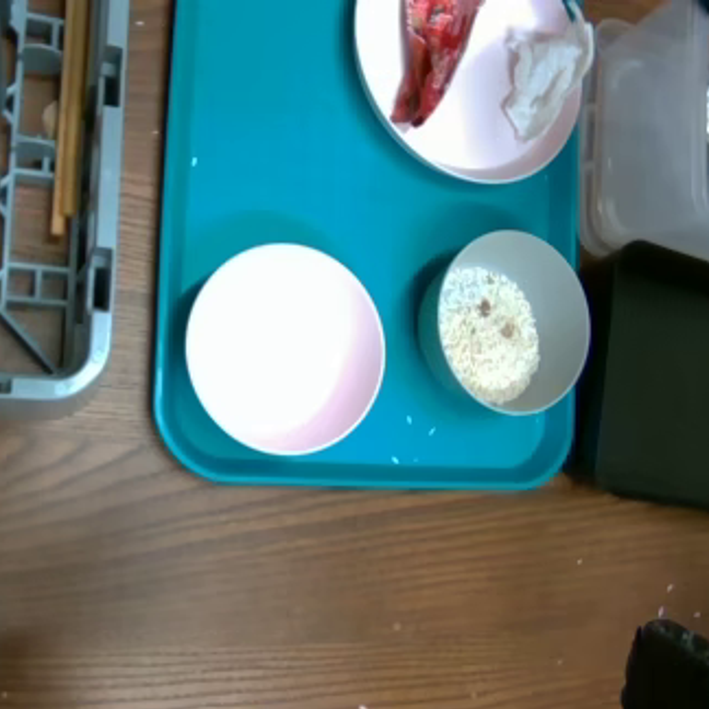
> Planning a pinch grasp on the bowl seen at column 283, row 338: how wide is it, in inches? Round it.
5 in
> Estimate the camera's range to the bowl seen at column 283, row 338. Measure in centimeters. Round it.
43 cm
